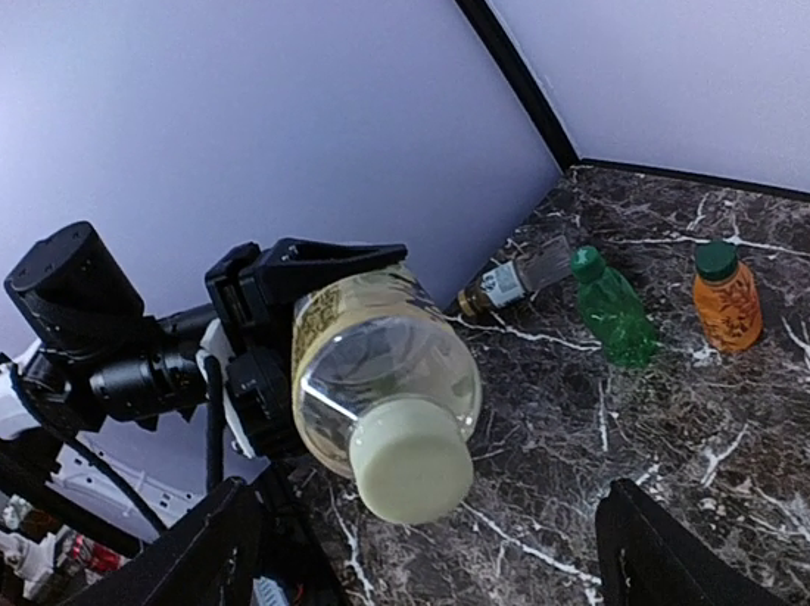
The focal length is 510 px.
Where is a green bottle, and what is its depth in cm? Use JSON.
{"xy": [613, 308], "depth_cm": 45.8}
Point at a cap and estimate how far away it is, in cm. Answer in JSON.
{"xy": [408, 459], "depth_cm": 11.4}
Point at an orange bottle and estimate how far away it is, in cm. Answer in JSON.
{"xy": [726, 296], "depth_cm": 39.8}
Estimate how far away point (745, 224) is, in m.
0.54
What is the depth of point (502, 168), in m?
0.84
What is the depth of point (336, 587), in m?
0.51
